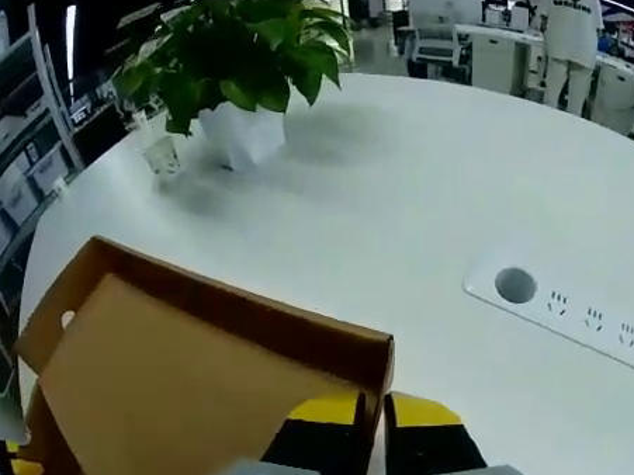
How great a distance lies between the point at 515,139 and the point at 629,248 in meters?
0.276

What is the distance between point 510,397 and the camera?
0.159 metres

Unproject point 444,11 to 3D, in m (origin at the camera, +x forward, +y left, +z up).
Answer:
(3.520, -1.843, 3.808)

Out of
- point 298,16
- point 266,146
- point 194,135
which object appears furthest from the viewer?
point 194,135

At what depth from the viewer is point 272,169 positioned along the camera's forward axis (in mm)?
475

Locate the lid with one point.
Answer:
(177,385)

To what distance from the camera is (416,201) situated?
0.336m

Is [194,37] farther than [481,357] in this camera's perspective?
Yes

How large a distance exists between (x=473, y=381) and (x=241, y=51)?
46.1 cm

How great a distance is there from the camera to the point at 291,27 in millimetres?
344

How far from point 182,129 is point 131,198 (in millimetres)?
350

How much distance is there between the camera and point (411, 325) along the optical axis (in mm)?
227

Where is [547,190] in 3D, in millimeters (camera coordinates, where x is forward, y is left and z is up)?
(302, -298, 69)

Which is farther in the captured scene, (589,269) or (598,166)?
(598,166)

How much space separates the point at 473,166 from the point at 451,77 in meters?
2.944

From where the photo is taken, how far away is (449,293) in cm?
23.9

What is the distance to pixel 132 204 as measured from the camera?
1.797ft

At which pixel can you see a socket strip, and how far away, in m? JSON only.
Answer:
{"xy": [600, 322], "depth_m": 0.165}

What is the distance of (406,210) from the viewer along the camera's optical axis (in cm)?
32.9
